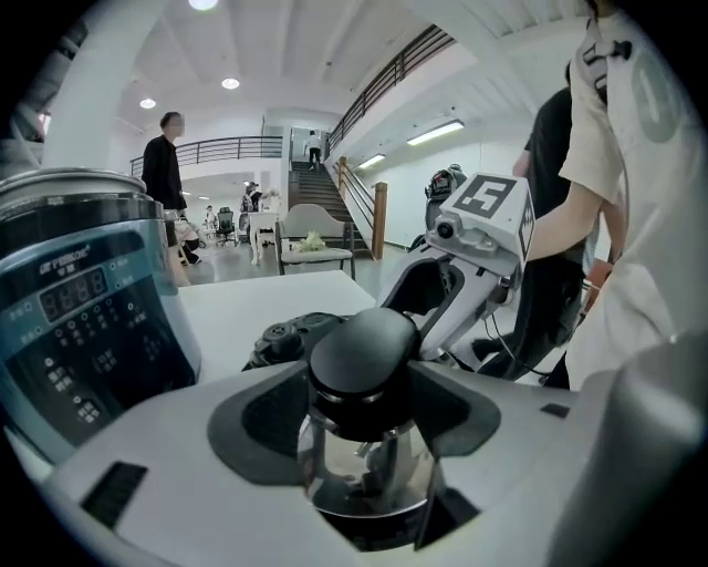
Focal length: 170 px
Looking at the round black knob @ <364, 350> and the spot at <217, 299>, what sits nearer the lens is the round black knob @ <364, 350>.
Between the spot at <252, 233> and the round black knob @ <364, 350>, the distance is 270.9 cm.
The spot at <226, 333> sits 23.5 cm from the camera.
Looking at the spot at <252, 233> and the spot at <231, 292>, the one further back is the spot at <252, 233>.
The distance from the spot at <423, 199> to the spot at <226, 333> is 386.3 cm.
The camera is separated from the spot at <423, 199> by 322.3 cm.
The 3D distance between the spot at <384, 174> and the spot at <217, 299> comes to 502.9 cm.
